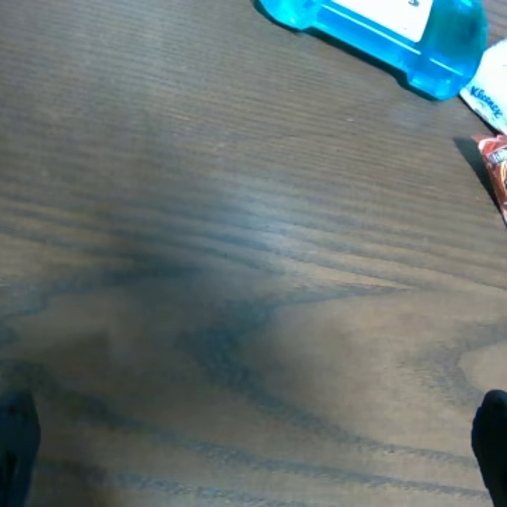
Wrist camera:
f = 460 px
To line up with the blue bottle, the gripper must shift right.
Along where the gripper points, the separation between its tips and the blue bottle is 207 mm.
